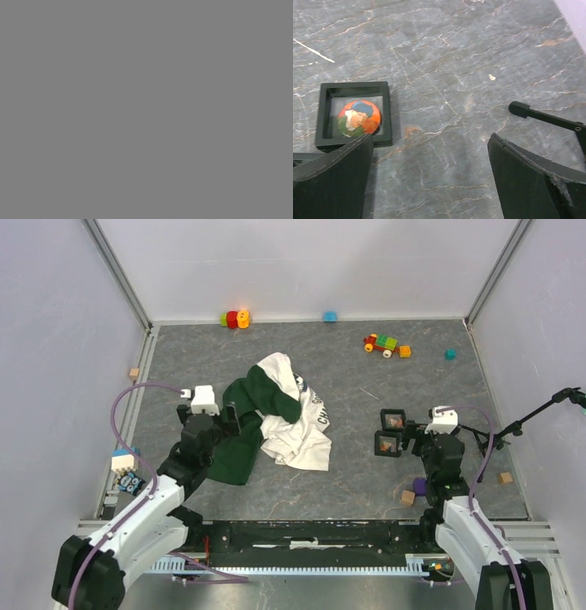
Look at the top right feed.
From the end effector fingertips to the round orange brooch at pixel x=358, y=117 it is 0.096 m.
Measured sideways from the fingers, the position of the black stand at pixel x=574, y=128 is 0.141 m right.
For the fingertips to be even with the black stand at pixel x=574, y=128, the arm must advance 0.034 m.
